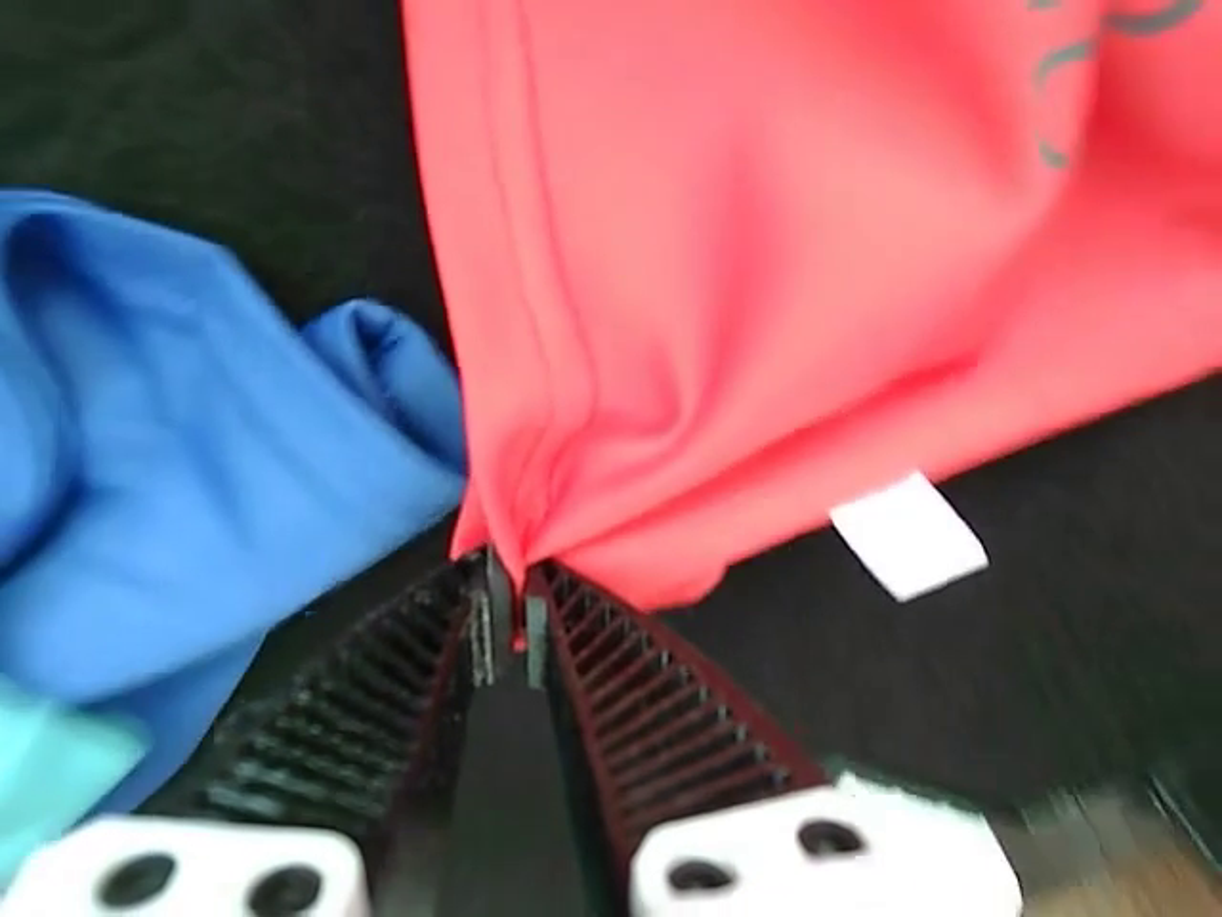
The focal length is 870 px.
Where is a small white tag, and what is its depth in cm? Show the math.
Pixel: (905, 533)
Opposite edges: (860, 559), (958, 516)
Size in the image = sqrt((958 - 860)^2 + (559 - 516)^2) = 107 px
True size: about 2.1 cm
Depth = focal length * true size / size in the image = 870 * 2.1 / 107 = 17.1 cm
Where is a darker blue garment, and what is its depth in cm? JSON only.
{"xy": [210, 463], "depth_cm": 15.8}
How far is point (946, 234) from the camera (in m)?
0.140
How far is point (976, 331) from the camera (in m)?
0.151
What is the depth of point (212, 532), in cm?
15.7
